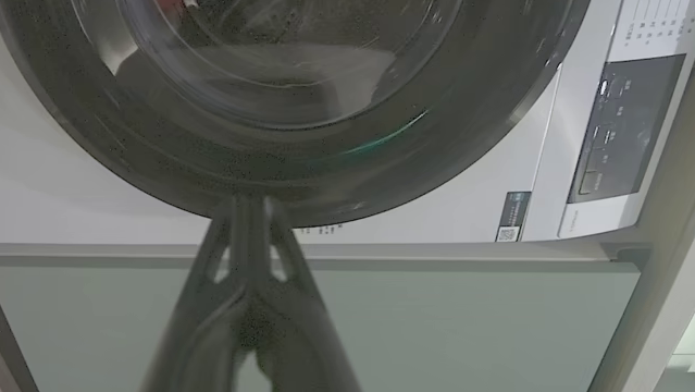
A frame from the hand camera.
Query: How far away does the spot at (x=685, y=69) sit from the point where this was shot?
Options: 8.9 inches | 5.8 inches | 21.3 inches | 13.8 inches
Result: 21.3 inches
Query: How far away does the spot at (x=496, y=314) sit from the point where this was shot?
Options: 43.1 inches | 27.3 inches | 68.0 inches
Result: 27.3 inches
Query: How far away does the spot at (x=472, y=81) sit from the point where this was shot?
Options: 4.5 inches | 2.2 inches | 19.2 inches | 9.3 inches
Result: 19.2 inches
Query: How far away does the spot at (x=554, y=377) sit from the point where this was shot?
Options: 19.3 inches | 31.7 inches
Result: 31.7 inches
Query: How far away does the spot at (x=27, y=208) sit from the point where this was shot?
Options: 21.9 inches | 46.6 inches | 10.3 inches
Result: 21.9 inches
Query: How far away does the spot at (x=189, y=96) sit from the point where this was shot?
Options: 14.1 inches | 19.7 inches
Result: 19.7 inches
